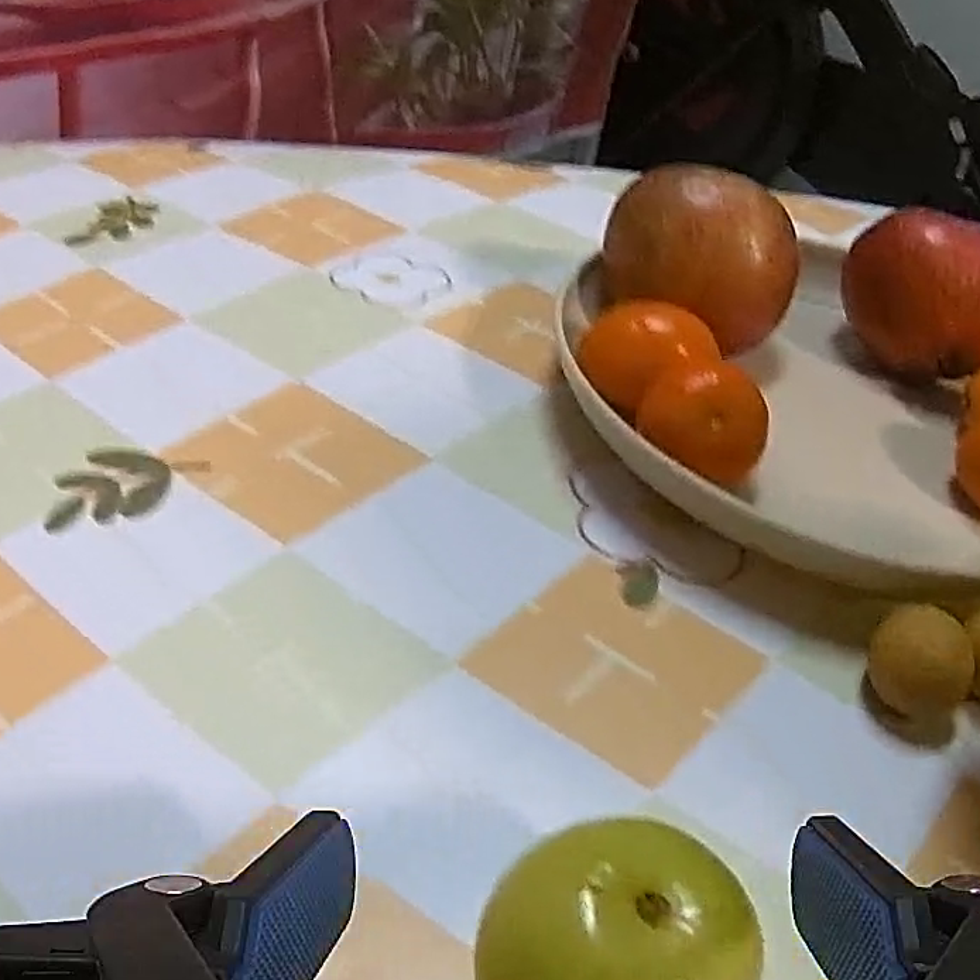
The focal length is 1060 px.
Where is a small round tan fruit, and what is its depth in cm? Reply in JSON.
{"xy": [922, 647], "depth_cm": 24.3}
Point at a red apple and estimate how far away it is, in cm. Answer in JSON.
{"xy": [929, 284], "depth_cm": 33.6}
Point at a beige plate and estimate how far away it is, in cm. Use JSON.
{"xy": [852, 502], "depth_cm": 30.9}
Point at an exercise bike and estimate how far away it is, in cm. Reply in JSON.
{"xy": [726, 74], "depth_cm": 129.4}
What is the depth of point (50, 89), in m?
0.71
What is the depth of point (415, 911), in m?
0.20
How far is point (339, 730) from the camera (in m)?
0.22
